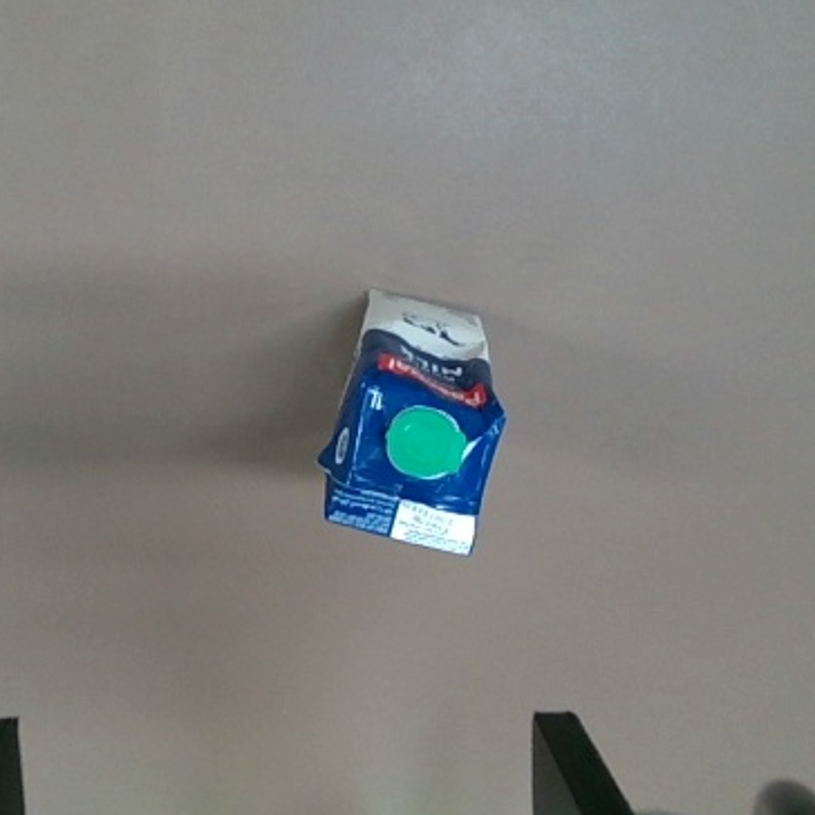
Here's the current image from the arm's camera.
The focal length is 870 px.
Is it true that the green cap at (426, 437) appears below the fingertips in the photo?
no
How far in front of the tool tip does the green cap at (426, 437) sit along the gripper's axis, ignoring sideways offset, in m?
0.23 m
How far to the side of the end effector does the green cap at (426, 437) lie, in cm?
5 cm to the right
